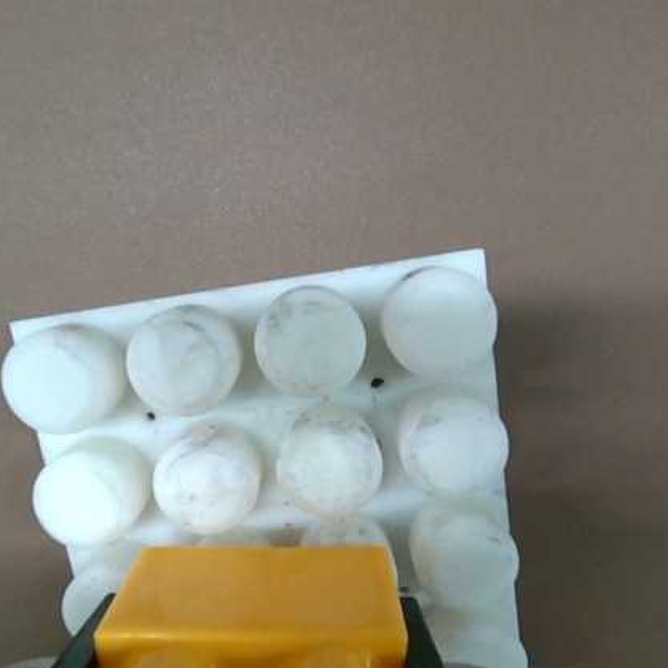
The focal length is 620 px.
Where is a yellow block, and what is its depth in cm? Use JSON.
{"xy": [254, 654], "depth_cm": 11.7}
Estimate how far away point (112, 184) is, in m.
0.16
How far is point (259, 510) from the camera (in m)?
0.18
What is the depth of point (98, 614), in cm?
14.1
